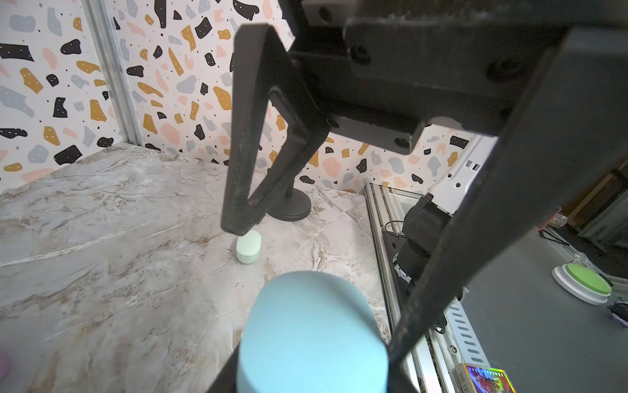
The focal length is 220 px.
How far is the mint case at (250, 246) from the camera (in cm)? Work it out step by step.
True size ≈ 4.2 cm
Edges: (236, 244), (260, 249)
Size in the image = √((260 - 236)² + (249 - 244)²) = 25 px
Distance from the camera = focal length · true size / size in the image = 220 · 4.2 / 25 = 37.0 cm
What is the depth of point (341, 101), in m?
0.115
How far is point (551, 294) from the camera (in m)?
0.456
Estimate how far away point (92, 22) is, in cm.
50.2
